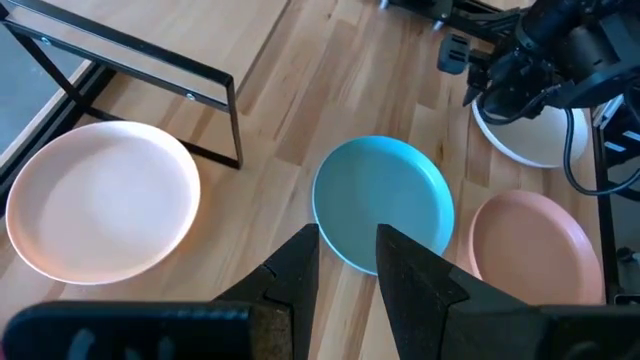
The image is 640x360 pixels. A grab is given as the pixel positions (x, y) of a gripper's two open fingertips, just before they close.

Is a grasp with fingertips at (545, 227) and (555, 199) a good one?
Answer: Yes

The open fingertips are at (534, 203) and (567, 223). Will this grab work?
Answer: No

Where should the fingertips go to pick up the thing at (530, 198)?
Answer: [[532, 222], [538, 187]]

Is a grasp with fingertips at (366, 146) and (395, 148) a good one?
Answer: No

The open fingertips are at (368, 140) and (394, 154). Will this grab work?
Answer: No

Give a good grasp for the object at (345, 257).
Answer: [[377, 134], [384, 160]]

